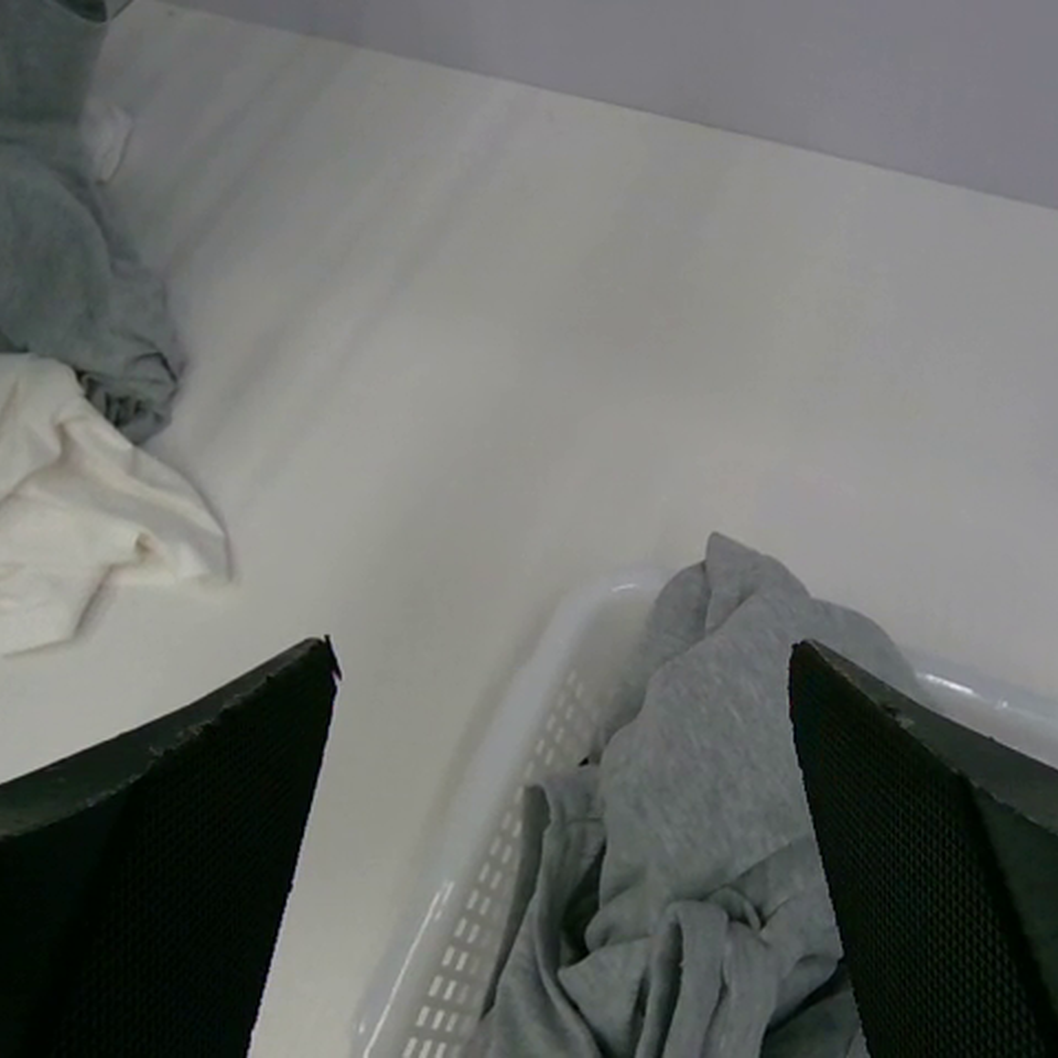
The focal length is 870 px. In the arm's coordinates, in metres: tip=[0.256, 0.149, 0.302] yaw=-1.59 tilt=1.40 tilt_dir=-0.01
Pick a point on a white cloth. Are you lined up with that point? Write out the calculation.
White cloth: at (12, 497)
Where the gripper would land if it went straight down: (575, 852)
Offset right in the image ≈ -0.313 m
Offset up in the image ≈ 0.198 m
Image right, in the arm's axes = (cos(yaw), sin(yaw)) = (cos(-1.59), sin(-1.59)) = (-0.019, -1.000)
Image up, in the arm's axes = (-sin(yaw), cos(yaw)) = (1.000, -0.019)
Move = offset right × image right + offset up × image up = -0.313 × (-0.019, -1.000) + 0.198 × (1.000, -0.019) = (0.204, 0.309) m
New position = tip + move = (0.256, 0.149) + (0.204, 0.309) = (0.460, 0.458) m
Length of the move = √(0.204² + 0.309²) = 0.370 m
Lined up (within 0.02 m)? 0.370 ≥ 0.02, so no
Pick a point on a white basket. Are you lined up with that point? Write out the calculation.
White basket: at (424, 1003)
Where the gripper would land if it went straight down: (575, 852)
Offset right in the image ≈ -0.052 m
Offset up in the image ≈ -0.048 m
Image right, in the arm's axes = (cos(yaw), sin(yaw)) = (cos(-1.59), sin(-1.59)) = (-0.019, -1.000)
Image up, in the arm's axes = (-sin(yaw), cos(yaw)) = (1.000, -0.019)
Move = offset right × image right + offset up × image up = -0.052 × (-0.019, -1.000) + (-0.048) × (1.000, -0.019) = (-0.047, 0.053) m
New position = tip + move = (0.256, 0.149) + (-0.047, 0.053) = (0.209, 0.202) m
Length of the move = √((-0.047)² + 0.053²) = 0.071 m
Lined up (within 0.02 m)? 0.071 ≥ 0.02, so no
